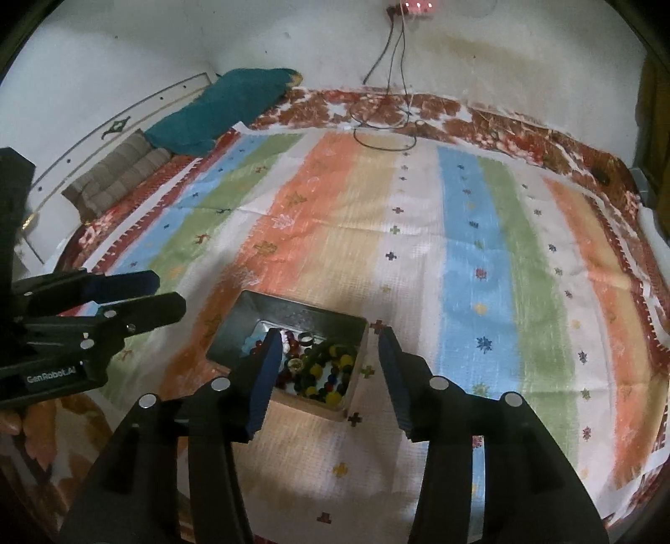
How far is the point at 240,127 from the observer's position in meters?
0.732

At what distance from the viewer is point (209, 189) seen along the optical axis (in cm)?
53.2

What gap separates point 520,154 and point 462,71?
1.303 feet

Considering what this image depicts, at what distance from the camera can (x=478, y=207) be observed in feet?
1.432

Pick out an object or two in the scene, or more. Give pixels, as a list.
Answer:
- silver ring (305, 337)
- yellow-and-dark bead string (331, 375)

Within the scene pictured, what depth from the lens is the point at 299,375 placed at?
0.265 meters

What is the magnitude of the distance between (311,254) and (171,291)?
9.14 inches

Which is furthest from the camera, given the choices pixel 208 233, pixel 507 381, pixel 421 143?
pixel 421 143

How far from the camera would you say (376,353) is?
0.922ft

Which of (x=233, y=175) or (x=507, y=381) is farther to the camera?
(x=233, y=175)

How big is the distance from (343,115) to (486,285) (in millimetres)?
719

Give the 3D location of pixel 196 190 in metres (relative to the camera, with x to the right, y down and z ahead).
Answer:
(-0.335, -0.204, 0.539)

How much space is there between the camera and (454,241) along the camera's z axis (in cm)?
38.0

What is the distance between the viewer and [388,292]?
0.332 m

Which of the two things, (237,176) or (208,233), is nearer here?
(208,233)

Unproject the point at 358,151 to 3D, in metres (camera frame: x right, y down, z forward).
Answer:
(0.060, -0.302, 0.586)

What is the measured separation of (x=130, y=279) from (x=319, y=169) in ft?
1.570

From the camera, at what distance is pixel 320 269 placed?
365 millimetres
